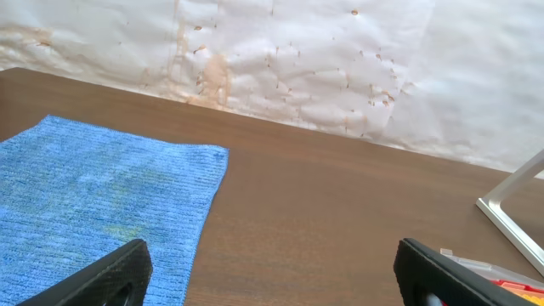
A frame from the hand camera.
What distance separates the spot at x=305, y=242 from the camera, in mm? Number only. 331
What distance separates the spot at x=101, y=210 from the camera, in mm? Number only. 304
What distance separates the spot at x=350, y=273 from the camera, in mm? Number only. 306
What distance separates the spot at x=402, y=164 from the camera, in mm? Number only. 567
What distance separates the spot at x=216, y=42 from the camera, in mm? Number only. 552
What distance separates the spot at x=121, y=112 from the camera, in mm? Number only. 507
